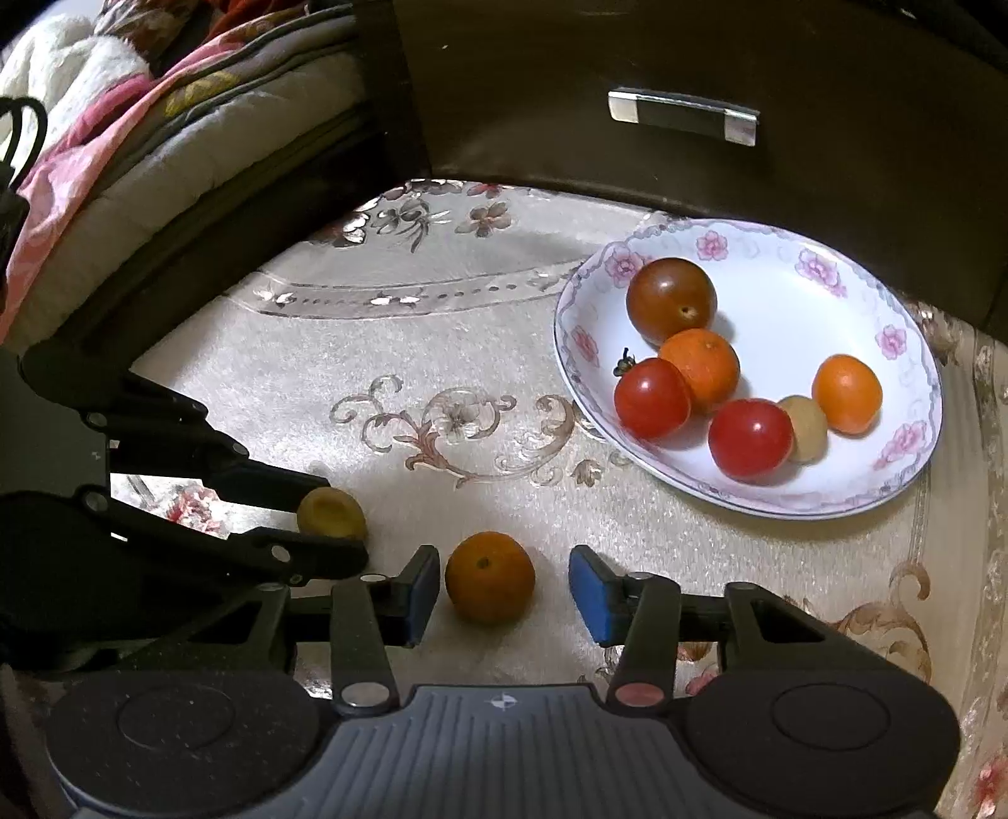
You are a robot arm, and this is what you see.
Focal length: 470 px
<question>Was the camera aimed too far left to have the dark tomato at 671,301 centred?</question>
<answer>yes</answer>
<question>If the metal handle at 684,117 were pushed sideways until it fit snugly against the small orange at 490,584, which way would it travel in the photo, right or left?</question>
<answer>left</answer>
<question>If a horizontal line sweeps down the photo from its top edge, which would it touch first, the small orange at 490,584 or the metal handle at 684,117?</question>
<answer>the metal handle</answer>
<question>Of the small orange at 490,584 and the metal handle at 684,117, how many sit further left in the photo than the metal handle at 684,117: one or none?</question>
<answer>one</answer>
